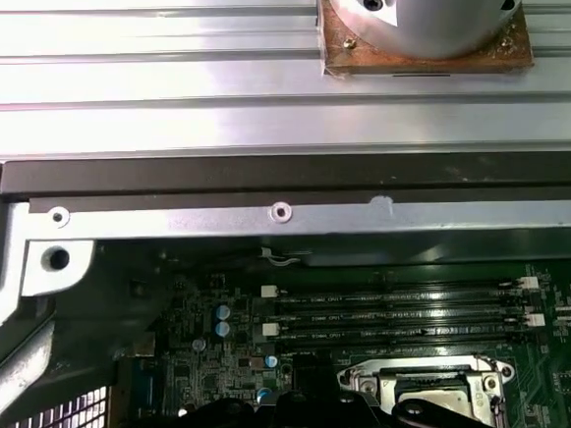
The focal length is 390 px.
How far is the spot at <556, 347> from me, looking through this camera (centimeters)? Approximately 22 centimeters
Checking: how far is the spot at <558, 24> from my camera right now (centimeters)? Approximately 30 centimeters
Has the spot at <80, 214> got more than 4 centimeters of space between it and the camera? Yes
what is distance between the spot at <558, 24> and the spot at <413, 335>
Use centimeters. Approximately 28 centimeters
